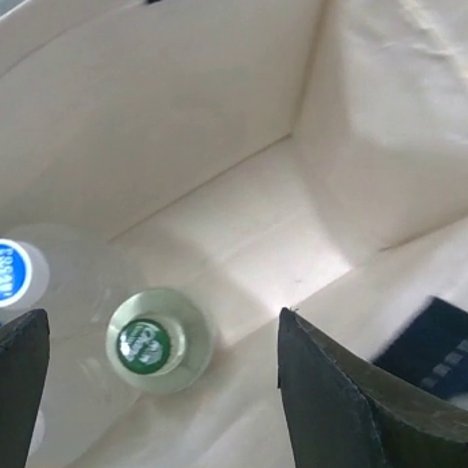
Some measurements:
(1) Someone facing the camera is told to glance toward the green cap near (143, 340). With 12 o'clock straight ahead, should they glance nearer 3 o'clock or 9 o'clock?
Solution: 3 o'clock
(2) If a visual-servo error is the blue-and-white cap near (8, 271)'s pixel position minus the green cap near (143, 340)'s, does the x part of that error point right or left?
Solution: left
